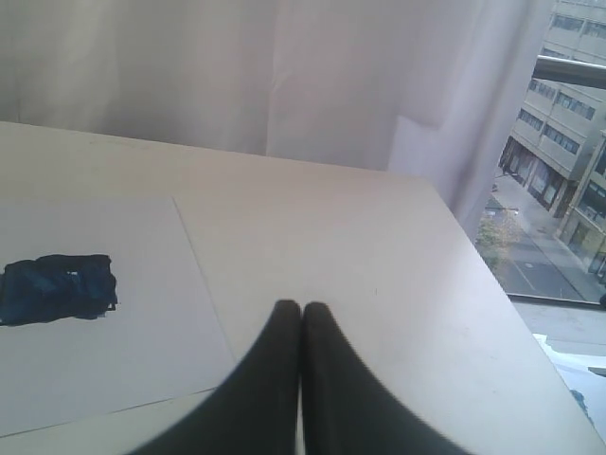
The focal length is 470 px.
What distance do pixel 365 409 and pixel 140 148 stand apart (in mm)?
715

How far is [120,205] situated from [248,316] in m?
0.240

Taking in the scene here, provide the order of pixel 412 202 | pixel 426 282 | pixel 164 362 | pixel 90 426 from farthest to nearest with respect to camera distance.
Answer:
pixel 412 202, pixel 426 282, pixel 164 362, pixel 90 426

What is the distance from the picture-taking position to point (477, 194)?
0.861m

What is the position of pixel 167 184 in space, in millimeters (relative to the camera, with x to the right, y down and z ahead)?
(-180, -31, 626)

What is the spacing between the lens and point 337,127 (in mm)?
791

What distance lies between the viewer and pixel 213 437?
57 millimetres

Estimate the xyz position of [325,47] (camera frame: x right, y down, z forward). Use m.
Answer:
(0.037, -0.250, 0.732)

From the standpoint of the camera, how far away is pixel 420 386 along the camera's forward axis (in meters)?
0.380

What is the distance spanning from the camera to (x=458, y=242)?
604 mm

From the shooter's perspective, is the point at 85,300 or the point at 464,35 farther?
the point at 464,35

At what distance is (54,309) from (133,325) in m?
0.068

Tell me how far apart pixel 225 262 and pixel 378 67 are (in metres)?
0.434

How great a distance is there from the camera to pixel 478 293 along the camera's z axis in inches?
19.97

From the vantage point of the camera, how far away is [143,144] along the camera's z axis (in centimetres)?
73.5

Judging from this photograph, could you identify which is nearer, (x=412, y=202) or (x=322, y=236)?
(x=322, y=236)

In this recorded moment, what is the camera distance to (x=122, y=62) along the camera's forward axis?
745mm

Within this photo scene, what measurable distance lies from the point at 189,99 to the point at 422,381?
1.880 ft

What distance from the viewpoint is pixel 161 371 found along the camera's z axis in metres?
0.355

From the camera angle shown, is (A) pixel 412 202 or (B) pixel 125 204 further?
(A) pixel 412 202

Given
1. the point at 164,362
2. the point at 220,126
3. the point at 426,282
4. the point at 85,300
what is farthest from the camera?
the point at 220,126

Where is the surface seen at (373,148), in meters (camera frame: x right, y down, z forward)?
(0.125, -0.103, 0.812)

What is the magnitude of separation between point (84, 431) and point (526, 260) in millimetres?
1918
